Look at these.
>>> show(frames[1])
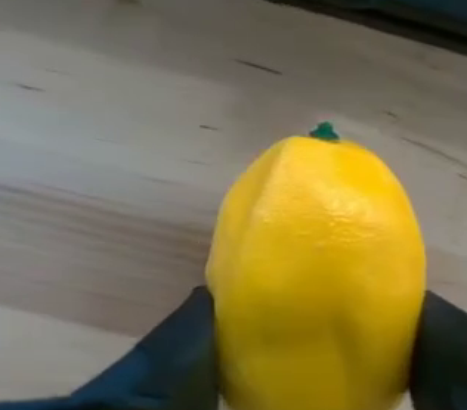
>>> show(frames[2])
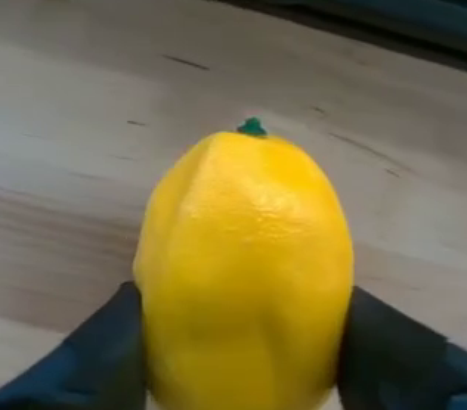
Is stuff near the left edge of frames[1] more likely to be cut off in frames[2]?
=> Yes
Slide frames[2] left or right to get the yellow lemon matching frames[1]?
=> Right
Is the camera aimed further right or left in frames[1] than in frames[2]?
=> Left
